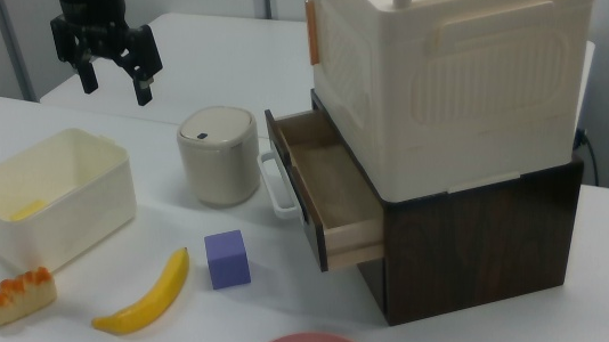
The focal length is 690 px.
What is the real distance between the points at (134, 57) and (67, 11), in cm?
9.4
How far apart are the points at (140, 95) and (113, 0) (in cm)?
12.2
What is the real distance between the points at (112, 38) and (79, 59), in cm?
7.1
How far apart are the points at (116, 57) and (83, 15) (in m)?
0.065
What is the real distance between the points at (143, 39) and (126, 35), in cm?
2.4
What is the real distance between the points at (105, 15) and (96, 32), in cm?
4.1
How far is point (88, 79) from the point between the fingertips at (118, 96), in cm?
4.8
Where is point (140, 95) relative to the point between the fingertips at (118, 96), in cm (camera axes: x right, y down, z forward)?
3.6, 0.3, -3.9
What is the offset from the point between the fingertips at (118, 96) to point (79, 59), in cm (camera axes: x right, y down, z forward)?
-4.4, -4.3, -2.8
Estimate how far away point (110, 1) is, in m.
0.805
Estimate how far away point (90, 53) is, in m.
0.870
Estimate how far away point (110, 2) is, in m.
0.806
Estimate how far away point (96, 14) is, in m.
0.803
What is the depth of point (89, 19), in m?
0.805
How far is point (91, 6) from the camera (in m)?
0.797
